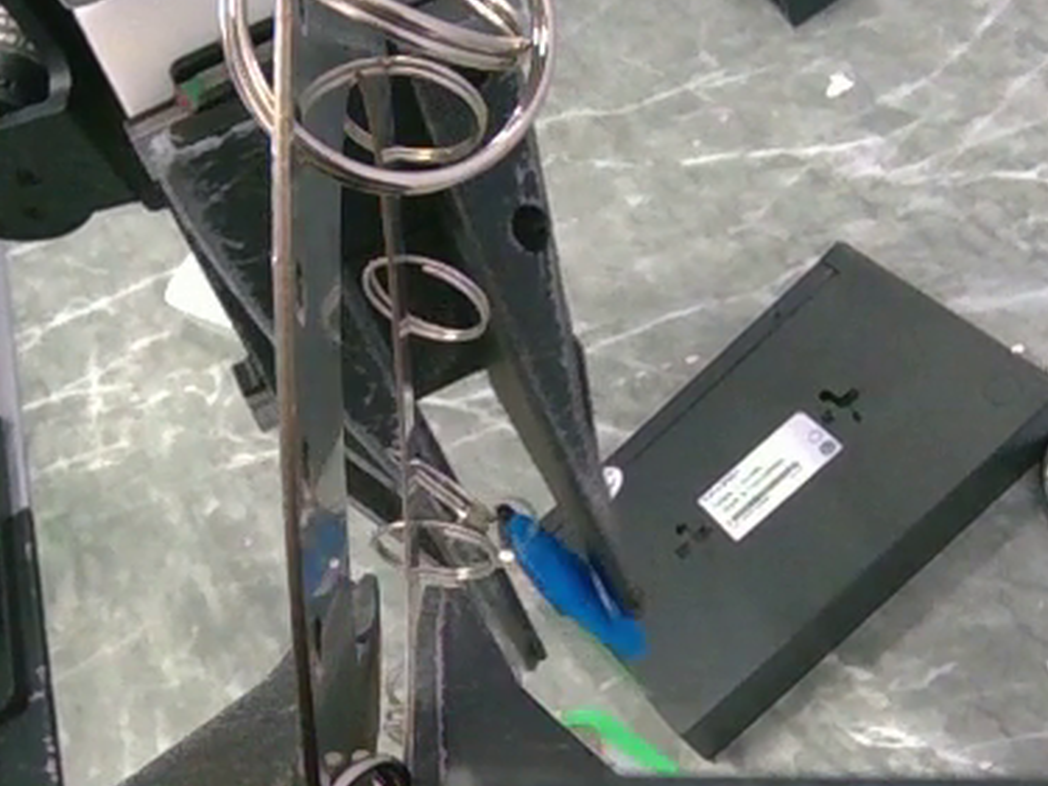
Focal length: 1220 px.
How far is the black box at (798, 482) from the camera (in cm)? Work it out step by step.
Physical size ≈ 10.0 cm
Endpoints: (700, 376), (898, 589)
Apparent size = √((898 − 700)² + (589 − 376)²) = 291 px
Distance = focal length × physical size ÷ apparent size = 1220 × 10.0 ÷ 291 = 41.9 cm
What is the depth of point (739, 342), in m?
0.43
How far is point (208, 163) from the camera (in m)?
0.21
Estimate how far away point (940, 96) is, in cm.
46.9
